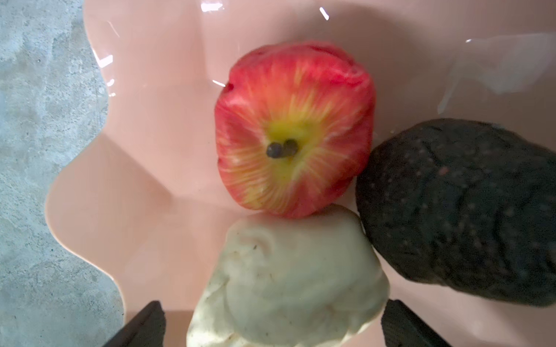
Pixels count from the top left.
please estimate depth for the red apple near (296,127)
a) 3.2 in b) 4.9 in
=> a
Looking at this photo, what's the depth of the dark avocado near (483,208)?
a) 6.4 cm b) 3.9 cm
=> a
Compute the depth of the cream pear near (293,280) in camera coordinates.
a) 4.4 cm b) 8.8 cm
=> b
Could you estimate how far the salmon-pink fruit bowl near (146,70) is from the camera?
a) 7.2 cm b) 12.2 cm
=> b
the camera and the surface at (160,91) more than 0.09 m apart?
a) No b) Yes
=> b
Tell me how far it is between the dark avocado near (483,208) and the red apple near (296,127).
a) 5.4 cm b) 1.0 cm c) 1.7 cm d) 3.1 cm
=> a
